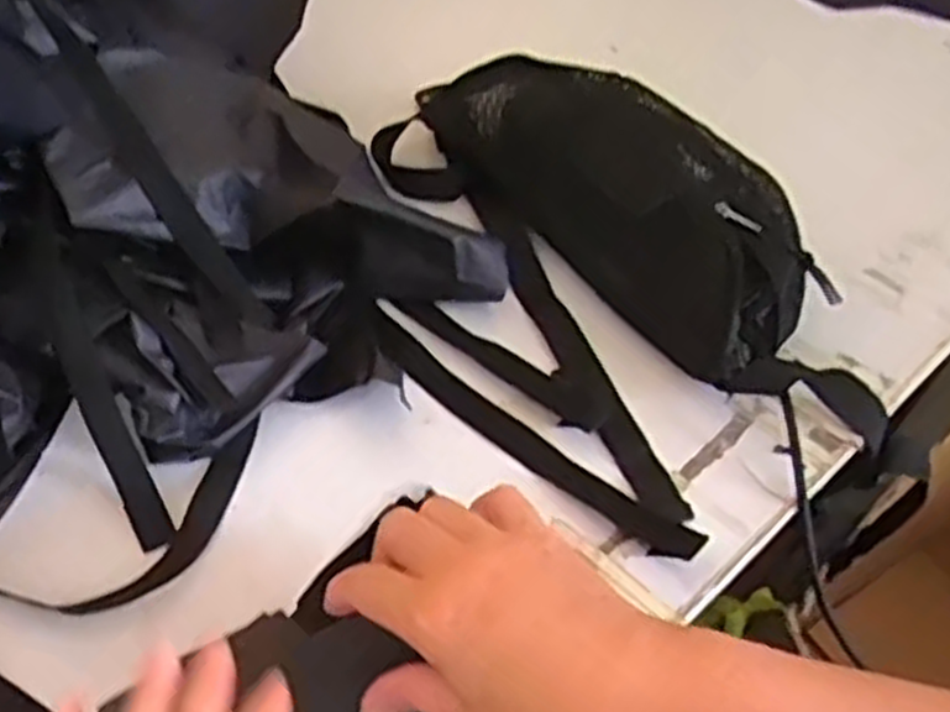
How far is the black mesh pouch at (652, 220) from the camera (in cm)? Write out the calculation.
Edges: (477, 66), (786, 341)
Actual size ~ 26.8 cm
Size in the image = sqrt((786 - 477)**2 + (341 - 66)**2) = 414 px
Focal length ~ 970 px
Depth = focal length * actual size / size in the image = 970 * 26.8 / 414 = 62.8 cm
